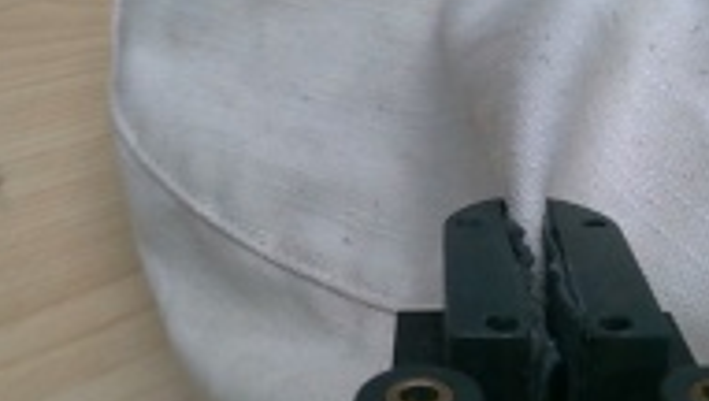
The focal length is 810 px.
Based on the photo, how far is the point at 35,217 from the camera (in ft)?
0.680

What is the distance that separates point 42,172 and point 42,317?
0.043m

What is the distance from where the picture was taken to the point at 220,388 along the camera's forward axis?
166 millimetres

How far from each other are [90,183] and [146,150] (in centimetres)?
2.4

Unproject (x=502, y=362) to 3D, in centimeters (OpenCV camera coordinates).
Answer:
(1.5, 1.6, 7.9)

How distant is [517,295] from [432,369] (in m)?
0.015

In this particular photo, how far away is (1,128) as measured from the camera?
8.83 inches

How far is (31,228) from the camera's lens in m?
0.205

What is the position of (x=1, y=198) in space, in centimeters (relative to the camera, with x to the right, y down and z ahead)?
(-8.7, 0.0, 21.0)

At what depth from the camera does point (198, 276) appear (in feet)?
0.594

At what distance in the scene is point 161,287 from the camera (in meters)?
0.183

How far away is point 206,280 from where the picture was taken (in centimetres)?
18.0

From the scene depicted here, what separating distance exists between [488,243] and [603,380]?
0.092 feet

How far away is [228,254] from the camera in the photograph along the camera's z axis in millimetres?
179

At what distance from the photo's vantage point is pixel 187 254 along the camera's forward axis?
0.604 ft

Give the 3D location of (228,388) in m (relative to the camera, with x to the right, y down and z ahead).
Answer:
(-0.025, 0.038, 0.165)

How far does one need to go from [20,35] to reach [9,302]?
8.9 cm
